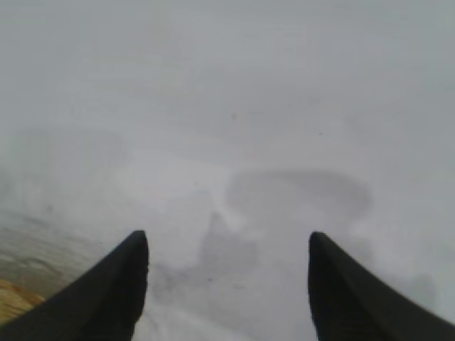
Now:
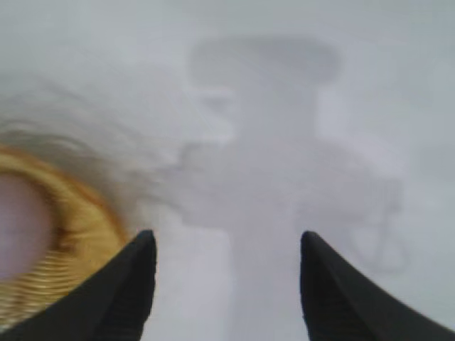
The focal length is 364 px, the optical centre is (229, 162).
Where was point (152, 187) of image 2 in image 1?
hidden
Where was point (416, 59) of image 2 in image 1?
[346, 140]
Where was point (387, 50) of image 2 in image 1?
[319, 138]
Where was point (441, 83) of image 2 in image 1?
[375, 156]
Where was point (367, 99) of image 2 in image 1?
[313, 182]
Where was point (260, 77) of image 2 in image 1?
[213, 181]
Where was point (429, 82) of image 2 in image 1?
[364, 157]
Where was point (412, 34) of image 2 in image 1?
[336, 121]
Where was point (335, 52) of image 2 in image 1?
[274, 148]
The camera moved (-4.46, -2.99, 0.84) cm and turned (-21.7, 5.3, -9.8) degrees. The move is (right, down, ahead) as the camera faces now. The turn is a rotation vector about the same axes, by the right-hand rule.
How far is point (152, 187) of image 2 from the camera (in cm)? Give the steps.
In image 1: hidden, so can't triangulate
Depth by eye ~ 22.7 cm
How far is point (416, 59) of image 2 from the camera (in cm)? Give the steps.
In image 1: (346, 140)
Lens distortion: small
With the camera's turn undone = (346, 140) rotated by (21.7, -5.3, 9.8) degrees = (333, 14)
Disparity in x = 333 - 416 = -83 px
Pixels from centre = 333 - 229 = 104 px
Depth = (focal length * move right - pixels from centre * move ahead) / disparity = (364 * (-4.46) - 104 * 0.84) / (-83) = (-1623.44 - 87.36) / (-83) = -1710.8 / (-83) = 20.6 cm
